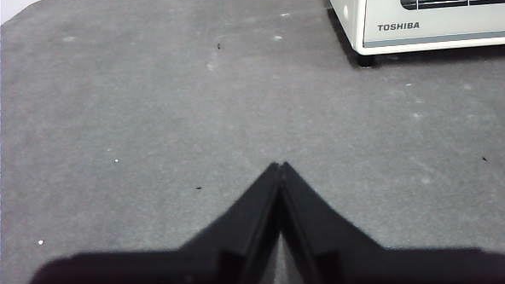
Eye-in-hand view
sideways move needed to align with the Toshiba label at x=398, y=27? Roughly is fine. Answer in a sentence.
=> Measured sideways from the fingers, the position of the Toshiba label at x=398, y=27 is 116 millimeters to the right.
Along the tool's pointing axis, how far past the tip is the Toshiba label at x=398, y=27? Roughly is fine. Answer in a sentence.
=> Looking down the gripper's axis, the fingertips are behind the Toshiba label at x=398, y=27 by 277 millimeters.
